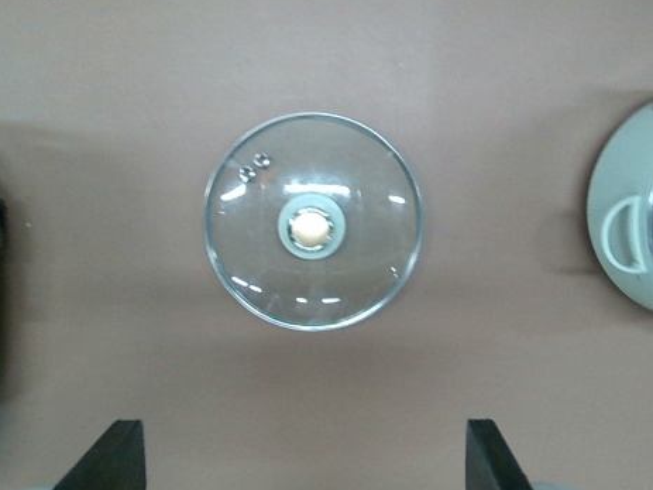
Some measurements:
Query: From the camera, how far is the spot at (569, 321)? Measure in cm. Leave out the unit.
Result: 62.0
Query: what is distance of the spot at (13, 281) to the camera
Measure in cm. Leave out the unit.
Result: 60.9
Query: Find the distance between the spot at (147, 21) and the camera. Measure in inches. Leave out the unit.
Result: 22.5
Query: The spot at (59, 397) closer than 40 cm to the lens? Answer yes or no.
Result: no
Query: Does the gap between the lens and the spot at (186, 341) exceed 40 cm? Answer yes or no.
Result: yes
